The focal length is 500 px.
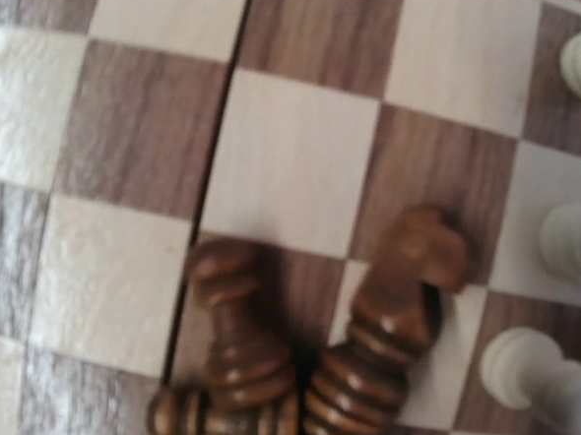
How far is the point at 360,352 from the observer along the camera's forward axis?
0.081m

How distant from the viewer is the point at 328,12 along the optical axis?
0.093m

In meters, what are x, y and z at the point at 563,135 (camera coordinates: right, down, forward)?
(0.057, -0.017, 0.096)

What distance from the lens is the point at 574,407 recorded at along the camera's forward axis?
2.81 inches

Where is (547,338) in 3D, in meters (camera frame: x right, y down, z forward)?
(0.050, 0.023, 0.090)

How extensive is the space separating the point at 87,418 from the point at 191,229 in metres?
0.044

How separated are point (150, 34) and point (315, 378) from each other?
0.230ft

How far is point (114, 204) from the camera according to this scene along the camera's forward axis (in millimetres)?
92

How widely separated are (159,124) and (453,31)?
0.198 feet

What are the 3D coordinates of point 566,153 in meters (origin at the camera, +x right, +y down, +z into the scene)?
(0.057, -0.013, 0.096)

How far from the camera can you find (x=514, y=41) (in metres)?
0.095

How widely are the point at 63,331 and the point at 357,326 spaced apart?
0.057 metres

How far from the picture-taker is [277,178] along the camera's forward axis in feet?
0.306

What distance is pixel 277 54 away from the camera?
92mm

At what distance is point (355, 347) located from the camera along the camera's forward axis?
0.269 ft

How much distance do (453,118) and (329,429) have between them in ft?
0.203

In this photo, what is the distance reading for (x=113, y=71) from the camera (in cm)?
9.1

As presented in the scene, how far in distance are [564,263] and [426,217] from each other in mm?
32
